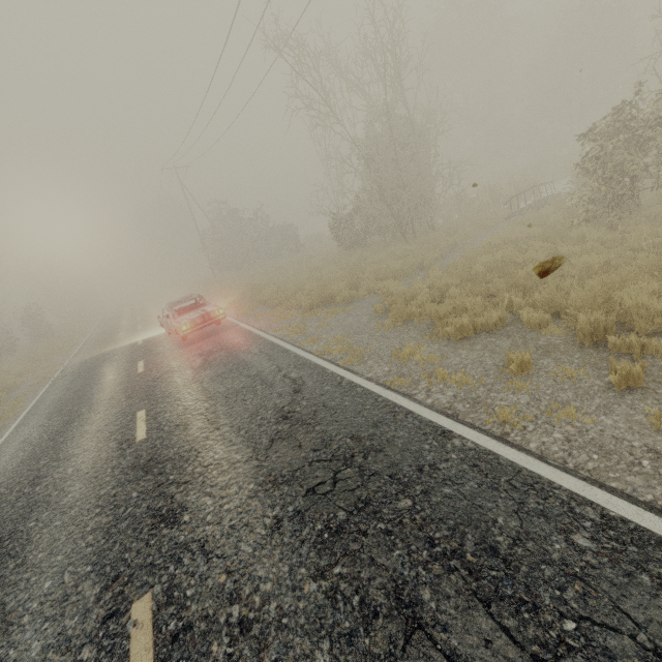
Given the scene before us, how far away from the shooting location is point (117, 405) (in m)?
8.16

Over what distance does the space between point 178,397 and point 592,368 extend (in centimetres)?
763

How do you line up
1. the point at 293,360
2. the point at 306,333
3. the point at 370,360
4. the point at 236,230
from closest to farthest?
the point at 370,360 < the point at 293,360 < the point at 306,333 < the point at 236,230

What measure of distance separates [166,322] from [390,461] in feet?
39.4

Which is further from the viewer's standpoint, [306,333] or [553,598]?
[306,333]

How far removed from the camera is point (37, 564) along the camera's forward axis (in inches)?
155

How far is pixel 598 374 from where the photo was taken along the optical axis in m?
4.37

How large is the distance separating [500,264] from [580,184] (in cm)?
592

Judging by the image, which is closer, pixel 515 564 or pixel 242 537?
pixel 515 564

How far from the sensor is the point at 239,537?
340cm

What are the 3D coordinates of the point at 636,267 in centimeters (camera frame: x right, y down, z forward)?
(609, -127, 659)

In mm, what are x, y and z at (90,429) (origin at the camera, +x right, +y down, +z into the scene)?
(-5304, 2179, 7301)

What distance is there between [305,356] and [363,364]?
1589mm

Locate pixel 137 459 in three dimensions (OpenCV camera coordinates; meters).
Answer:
(-3.19, 2.12, 5.45)

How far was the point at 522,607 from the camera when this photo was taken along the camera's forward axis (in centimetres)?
221

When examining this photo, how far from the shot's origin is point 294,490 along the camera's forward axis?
3.78 metres

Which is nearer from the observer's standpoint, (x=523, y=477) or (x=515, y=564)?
(x=515, y=564)

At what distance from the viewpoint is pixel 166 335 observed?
47.9ft

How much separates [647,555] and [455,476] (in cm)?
142

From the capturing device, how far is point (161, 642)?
2.66 meters

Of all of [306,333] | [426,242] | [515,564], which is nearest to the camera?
[515,564]

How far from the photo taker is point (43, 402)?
429 inches
